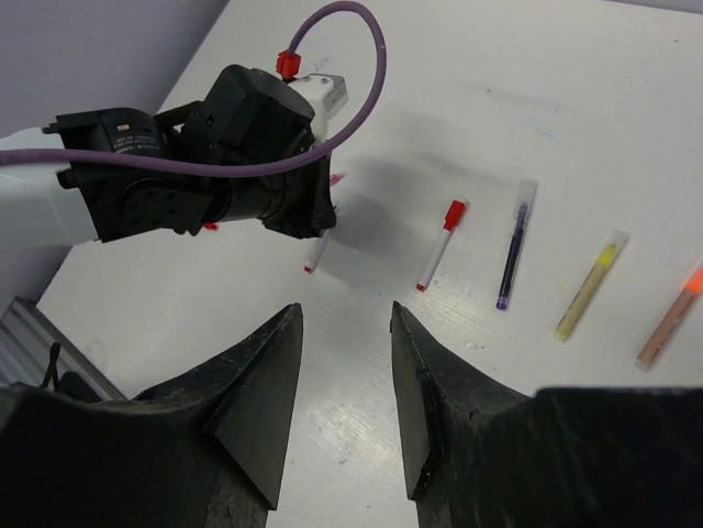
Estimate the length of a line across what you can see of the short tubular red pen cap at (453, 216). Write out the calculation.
Actual size ≈ 3.3 cm
Endpoints: (447, 229), (461, 201)
Size in the image = sqrt((461 - 447)^2 + (229 - 201)^2) = 31 px
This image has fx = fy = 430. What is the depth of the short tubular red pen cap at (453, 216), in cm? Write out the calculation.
Depth = focal length * actual size / size in the image = 430 * 3.3 / 31 = 45.8 cm
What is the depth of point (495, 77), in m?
0.509
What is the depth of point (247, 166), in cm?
30.7
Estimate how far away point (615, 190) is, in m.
0.426
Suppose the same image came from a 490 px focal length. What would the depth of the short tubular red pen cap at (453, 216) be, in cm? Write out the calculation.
Depth = focal length * actual size / size in the image = 490 * 3.3 / 31 = 52.2 cm
